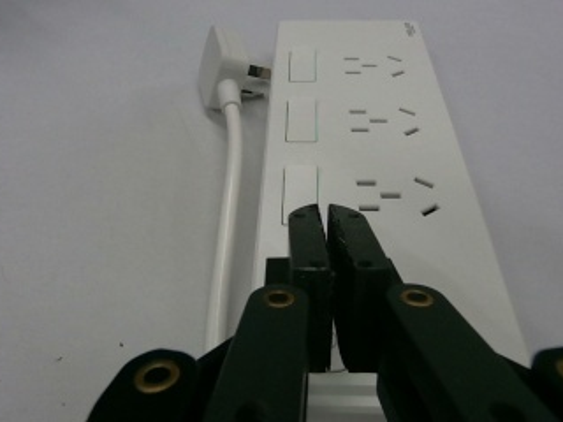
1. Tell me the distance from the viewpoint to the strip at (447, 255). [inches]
5.2 inches
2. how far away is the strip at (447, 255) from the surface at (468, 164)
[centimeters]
7.8 centimeters
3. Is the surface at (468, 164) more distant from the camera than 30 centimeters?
No
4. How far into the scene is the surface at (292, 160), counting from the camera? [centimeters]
16.2 centimeters
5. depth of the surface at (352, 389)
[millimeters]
84 millimeters
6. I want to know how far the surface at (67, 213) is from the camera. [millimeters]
180 millimeters
